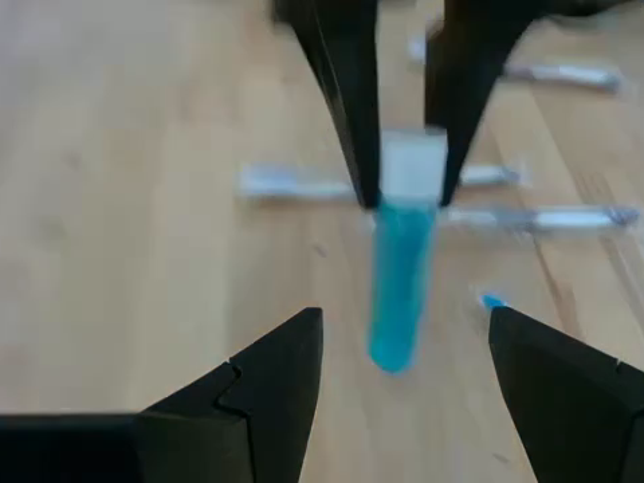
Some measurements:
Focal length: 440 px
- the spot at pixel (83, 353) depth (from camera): 0.225 metres
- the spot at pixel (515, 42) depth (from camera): 0.133 metres
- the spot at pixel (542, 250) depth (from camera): 0.260 metres
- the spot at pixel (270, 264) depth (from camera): 0.252 metres
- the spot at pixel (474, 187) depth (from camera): 0.286 metres
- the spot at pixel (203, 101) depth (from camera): 0.324 metres
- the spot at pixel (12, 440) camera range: 0.039 metres
